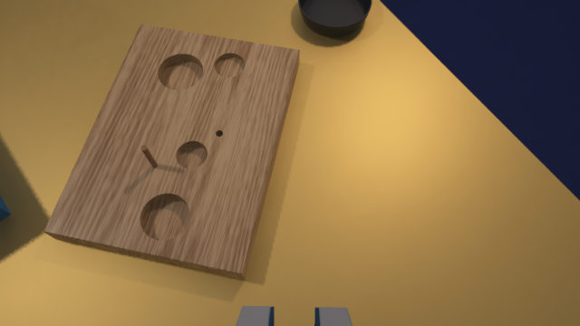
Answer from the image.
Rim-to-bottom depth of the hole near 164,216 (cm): 1cm
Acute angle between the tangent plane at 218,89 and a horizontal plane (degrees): 0 deg
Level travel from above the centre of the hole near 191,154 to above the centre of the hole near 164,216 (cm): 5cm
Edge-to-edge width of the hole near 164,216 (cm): 3cm
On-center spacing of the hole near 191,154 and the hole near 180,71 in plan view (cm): 8cm
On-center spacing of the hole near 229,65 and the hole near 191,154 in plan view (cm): 9cm
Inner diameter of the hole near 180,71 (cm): 4cm
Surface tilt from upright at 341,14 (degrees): 90 deg
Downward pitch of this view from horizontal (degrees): 64 deg
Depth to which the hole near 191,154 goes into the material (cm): 1cm
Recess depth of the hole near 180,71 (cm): 1cm
